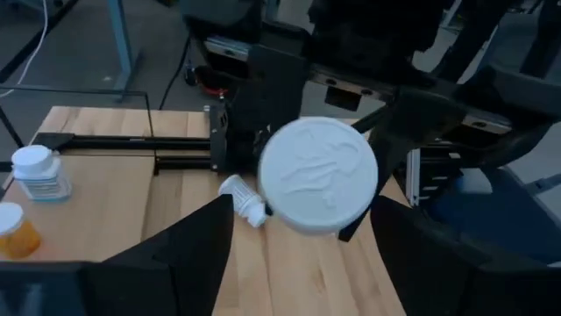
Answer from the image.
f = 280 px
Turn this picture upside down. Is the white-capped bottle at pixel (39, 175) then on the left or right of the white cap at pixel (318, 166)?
Right

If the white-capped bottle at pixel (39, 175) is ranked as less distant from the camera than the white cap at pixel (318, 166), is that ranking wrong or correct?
Wrong

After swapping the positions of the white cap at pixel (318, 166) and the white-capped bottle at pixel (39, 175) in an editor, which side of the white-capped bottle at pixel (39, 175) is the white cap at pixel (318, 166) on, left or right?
Left

